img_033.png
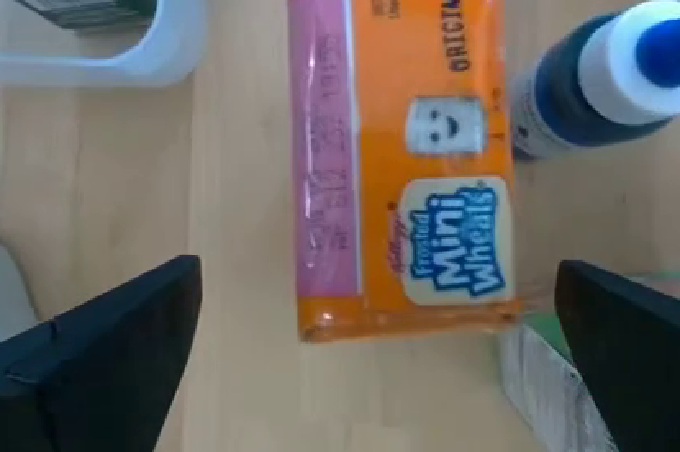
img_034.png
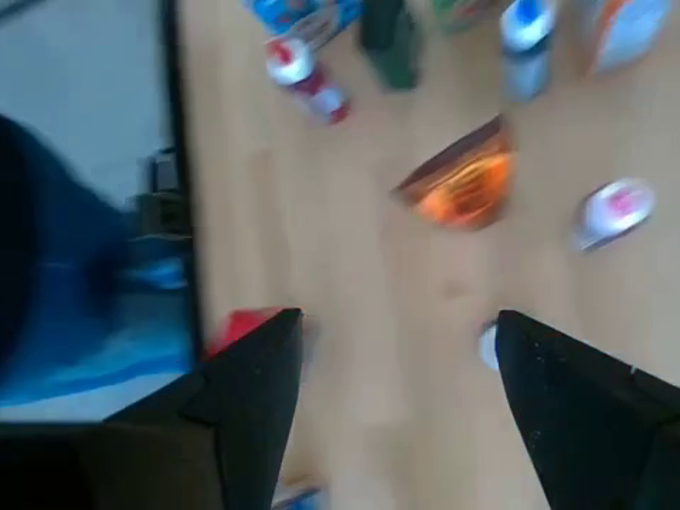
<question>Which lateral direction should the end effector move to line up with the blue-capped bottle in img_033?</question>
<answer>right</answer>
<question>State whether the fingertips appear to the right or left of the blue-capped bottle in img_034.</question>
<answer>left</answer>
